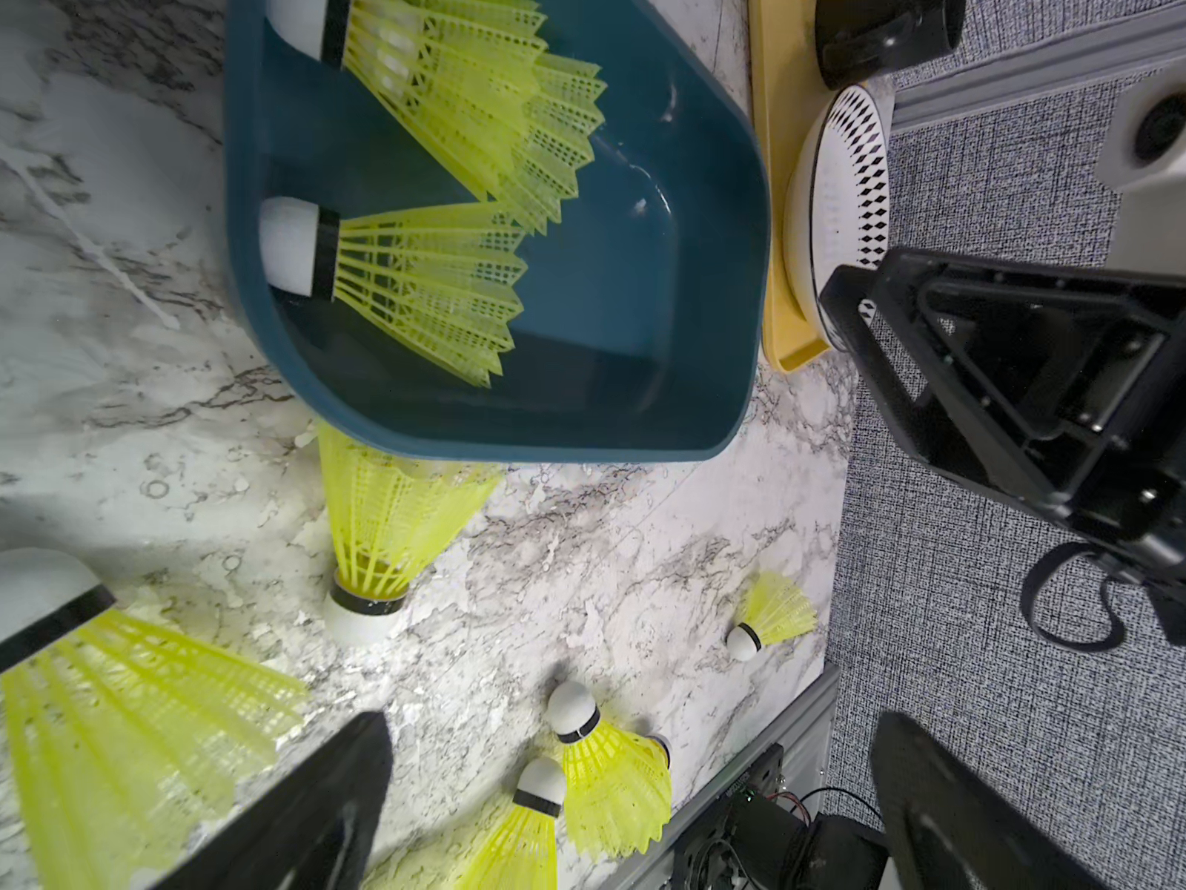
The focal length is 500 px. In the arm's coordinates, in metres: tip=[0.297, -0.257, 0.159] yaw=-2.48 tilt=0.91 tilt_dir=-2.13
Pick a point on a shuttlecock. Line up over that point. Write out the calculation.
Shuttlecock: at (144, 718)
Where the gripper would land: (353, 566)
Error right in the picture: about -0.056 m
Error up in the picture: about -0.017 m
Picture right, in the arm's axes = (cos(yaw), sin(yaw)) = (cos(-2.48), sin(-2.48)) = (-0.789, -0.614)
Picture up, in the arm's axes = (-sin(yaw), cos(yaw)) = (0.614, -0.789)
Move = error right * picture right + error up * picture up = -0.056 * (-0.789, -0.614) + (-0.017) * (0.614, -0.789) = (0.034, 0.048) m
Goal = tip + move = (0.297, -0.257) + (0.034, 0.048) = (0.331, -0.209) m
Distance to move = sqrt(0.034^2 + 0.048^2) = 0.059 m
Lined up before the move (within 0.02 m)? 0.059 >= 0.02, so no
